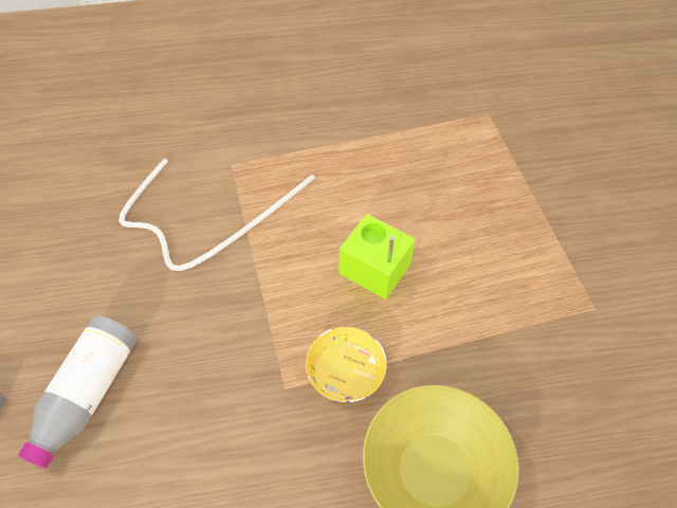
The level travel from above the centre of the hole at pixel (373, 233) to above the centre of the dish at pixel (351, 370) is 6 in.
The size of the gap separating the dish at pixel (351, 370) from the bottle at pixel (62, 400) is 7 in.
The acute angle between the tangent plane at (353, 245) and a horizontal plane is 0 degrees.
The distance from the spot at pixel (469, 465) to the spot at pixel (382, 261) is 9 in.
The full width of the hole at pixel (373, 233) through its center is 1 in.
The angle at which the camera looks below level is 57 degrees.
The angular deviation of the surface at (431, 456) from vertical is 90 degrees.
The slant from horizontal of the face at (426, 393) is 53 degrees.
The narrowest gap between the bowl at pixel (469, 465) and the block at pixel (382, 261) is 5 in.
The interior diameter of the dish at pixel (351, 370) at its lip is 3 in.
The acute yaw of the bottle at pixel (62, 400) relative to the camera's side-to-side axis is 69 degrees.
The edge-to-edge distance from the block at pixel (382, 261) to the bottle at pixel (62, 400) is 9 in.
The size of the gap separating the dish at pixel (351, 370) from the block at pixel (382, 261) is 2 in.
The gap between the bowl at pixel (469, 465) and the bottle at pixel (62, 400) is 11 in.
